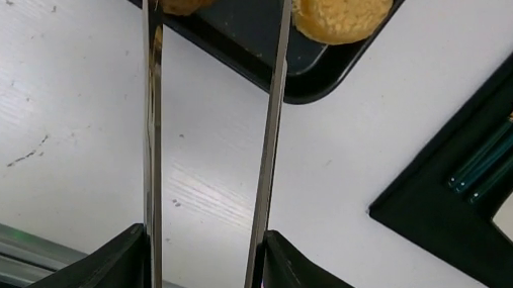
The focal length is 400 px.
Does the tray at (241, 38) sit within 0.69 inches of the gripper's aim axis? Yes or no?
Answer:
No.
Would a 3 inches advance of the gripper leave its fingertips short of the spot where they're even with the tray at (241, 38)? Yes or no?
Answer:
Yes.
